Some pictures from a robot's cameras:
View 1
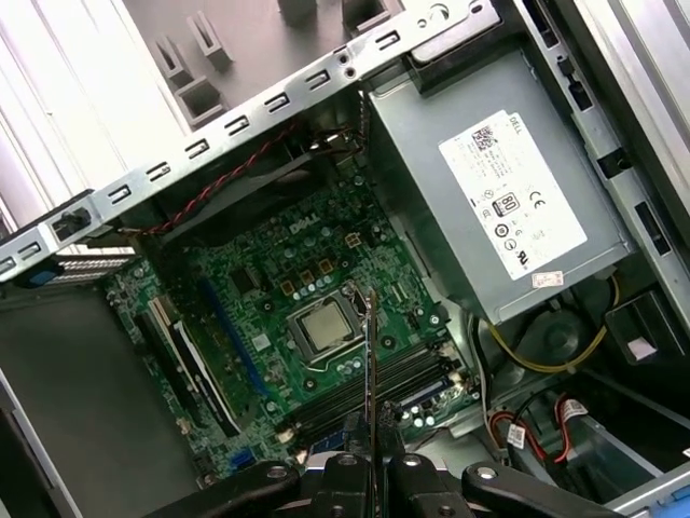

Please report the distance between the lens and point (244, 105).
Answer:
20.1 centimeters.
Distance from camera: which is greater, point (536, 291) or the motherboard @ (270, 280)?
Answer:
The motherboard @ (270, 280).
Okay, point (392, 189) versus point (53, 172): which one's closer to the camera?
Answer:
Point (392, 189).
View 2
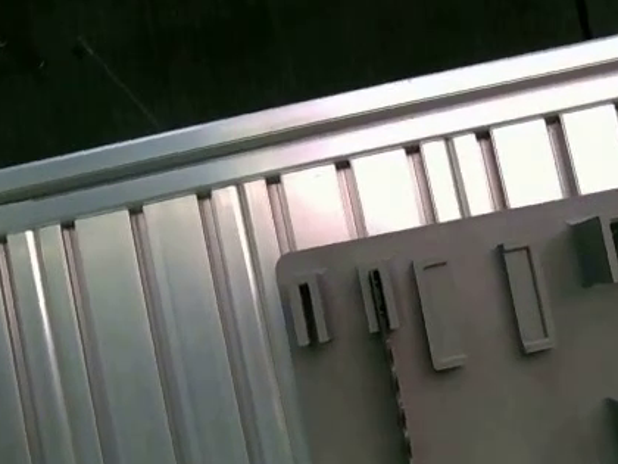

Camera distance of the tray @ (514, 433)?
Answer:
29.4 centimeters.
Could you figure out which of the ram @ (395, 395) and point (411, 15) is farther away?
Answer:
Point (411, 15).
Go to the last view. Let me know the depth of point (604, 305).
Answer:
29.5 centimeters.
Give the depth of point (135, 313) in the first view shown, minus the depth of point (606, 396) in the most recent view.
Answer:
7.8 centimeters.
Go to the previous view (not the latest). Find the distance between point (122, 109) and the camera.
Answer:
37.4 centimeters.
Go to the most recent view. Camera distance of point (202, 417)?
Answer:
31.9 centimeters.
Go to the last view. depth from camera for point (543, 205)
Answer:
30.4 centimeters.
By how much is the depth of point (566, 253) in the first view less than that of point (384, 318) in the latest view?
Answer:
7.8 centimeters.
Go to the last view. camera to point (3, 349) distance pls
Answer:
33.4 centimeters.
